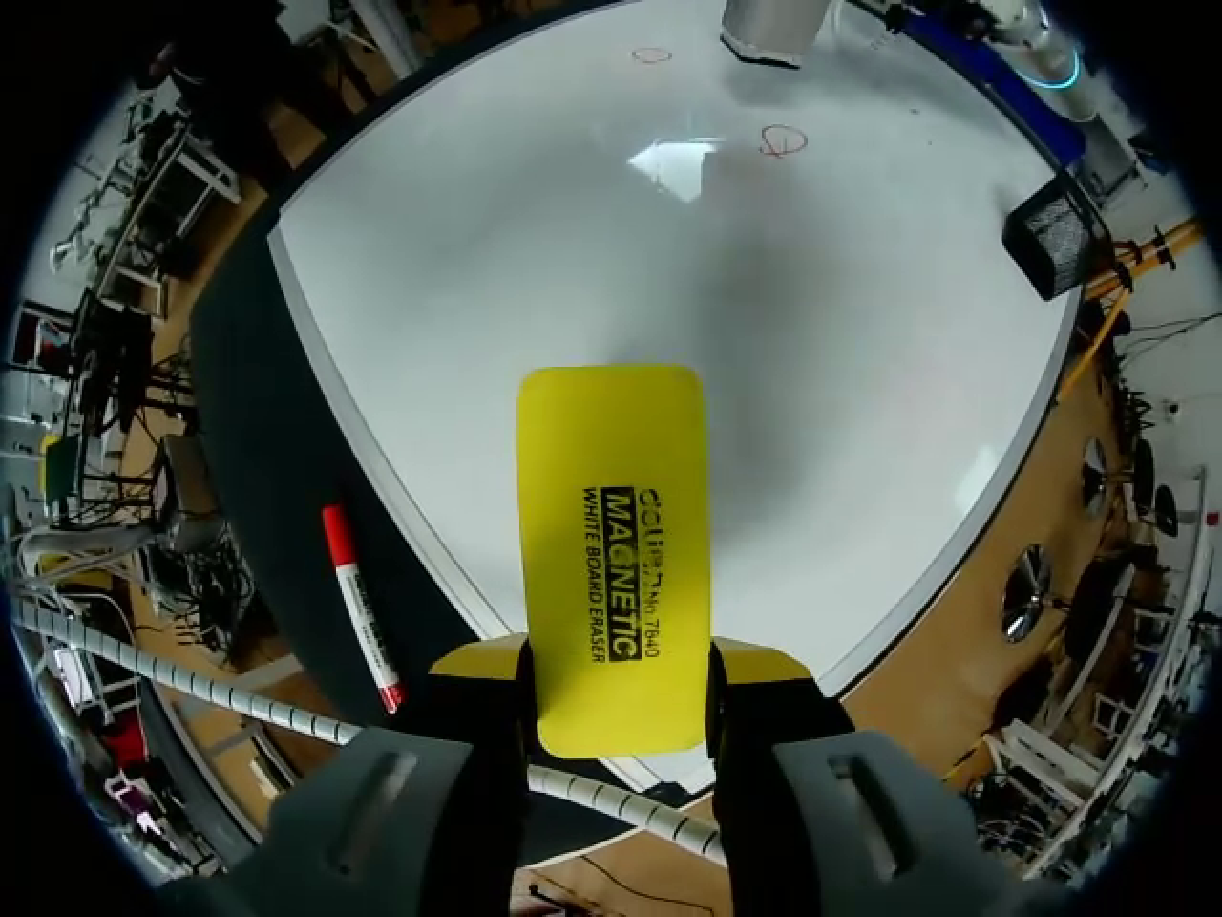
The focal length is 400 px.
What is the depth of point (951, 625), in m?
0.19
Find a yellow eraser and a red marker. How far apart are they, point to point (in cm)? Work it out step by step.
Yellow eraser: pixel (613, 453), depth ≈ 9.4 cm
Red marker: pixel (337, 530), depth ≈ 19.9 cm
Offset in the image plane ≈ 17.6 cm
Depth offset = 19.9 − 9.4 = 10.5 cm
Distance = √(offset in the image plane² + depth offset²) = √(17.6² + 10.5²) = 20.5 cm
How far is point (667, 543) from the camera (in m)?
0.09
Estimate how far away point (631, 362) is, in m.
0.20
